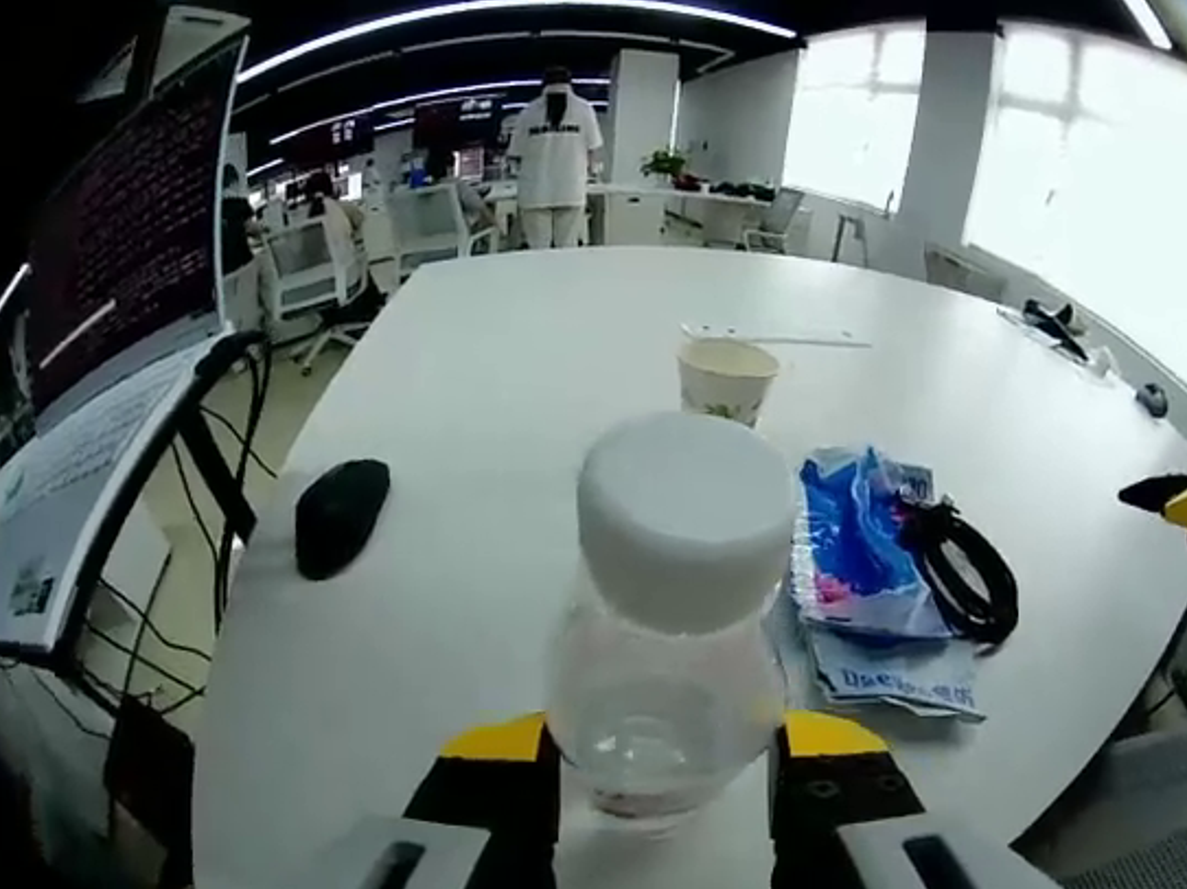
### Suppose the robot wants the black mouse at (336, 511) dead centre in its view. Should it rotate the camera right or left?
Left

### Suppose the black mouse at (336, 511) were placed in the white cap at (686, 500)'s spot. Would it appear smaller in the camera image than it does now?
No

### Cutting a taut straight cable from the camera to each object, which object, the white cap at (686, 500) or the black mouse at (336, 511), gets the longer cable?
The black mouse

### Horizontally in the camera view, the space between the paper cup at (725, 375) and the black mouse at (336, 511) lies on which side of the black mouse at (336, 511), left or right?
Right

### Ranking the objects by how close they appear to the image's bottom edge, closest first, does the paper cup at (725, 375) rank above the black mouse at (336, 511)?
No

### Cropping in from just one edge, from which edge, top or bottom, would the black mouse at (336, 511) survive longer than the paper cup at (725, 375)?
Top

